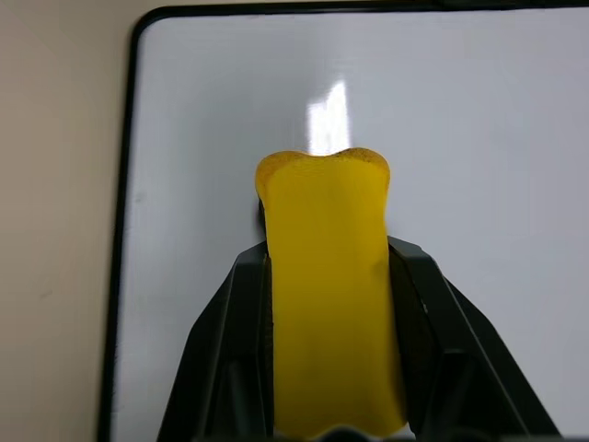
- Camera-to-point at (402, 365) range? (in inches) Answer in JSON.
- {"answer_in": 3.0}
- Camera-to-point at (328, 259) range? (in inches) Answer in JSON.
- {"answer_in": 3.3}
- Camera-to-point at (215, 205) range? (in inches) Answer in JSON.
- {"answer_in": 4.3}
- Camera-to-point at (298, 46) range? (in inches) Answer in JSON.
- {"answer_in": 4.7}
- Camera-to-point at (190, 186) range? (in inches) Answer in JSON.
- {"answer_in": 4.4}
- Camera-to-point at (378, 293) range? (in inches) Answer in JSON.
- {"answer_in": 3.2}
- How far back from the lens is the point at (140, 356)? (in inches) Answer in JSON.
- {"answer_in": 4.0}
- What's the length of the vector from the point at (190, 186) to the point at (328, 259)? (in inches) Answer in JSON.
- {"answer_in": 2.0}
